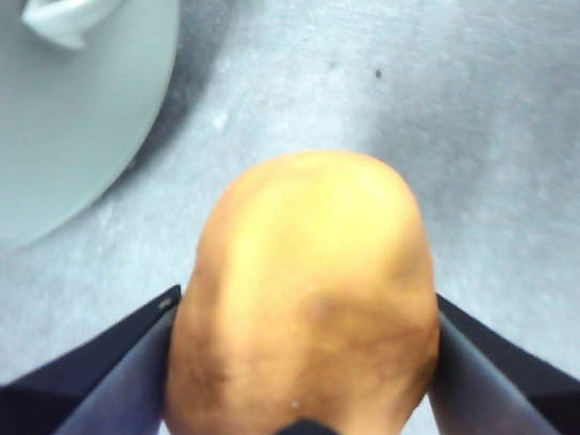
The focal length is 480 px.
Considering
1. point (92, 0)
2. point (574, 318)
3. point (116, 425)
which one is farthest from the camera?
point (574, 318)

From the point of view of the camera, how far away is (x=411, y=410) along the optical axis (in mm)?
99

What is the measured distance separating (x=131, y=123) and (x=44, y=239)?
4.00 inches

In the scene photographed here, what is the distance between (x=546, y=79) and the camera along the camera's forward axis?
23.2 centimetres

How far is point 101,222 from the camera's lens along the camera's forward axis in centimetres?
26.9

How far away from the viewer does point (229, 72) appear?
0.852ft

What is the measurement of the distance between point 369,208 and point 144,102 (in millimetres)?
161

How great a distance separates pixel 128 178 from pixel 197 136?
0.149 feet

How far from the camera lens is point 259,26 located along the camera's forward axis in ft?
0.844

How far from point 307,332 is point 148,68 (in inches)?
6.68

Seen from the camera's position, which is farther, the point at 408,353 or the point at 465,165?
the point at 465,165

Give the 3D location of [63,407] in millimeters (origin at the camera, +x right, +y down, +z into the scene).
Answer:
(-34, 29, 74)

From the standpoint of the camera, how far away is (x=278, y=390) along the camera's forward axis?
0.084 metres

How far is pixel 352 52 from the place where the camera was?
0.816ft

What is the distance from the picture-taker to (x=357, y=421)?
3.45 inches

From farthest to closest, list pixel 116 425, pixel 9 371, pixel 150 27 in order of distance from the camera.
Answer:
pixel 9 371, pixel 150 27, pixel 116 425

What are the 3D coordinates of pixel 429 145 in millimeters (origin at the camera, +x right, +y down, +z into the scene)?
(71, -37, 241)

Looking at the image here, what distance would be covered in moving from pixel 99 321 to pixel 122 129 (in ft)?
0.374

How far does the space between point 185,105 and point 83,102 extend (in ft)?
0.276

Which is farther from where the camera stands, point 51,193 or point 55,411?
point 51,193

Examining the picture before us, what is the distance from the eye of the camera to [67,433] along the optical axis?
0.075 meters

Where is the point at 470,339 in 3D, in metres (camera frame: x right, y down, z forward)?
(0.037, 0.025, 0.099)
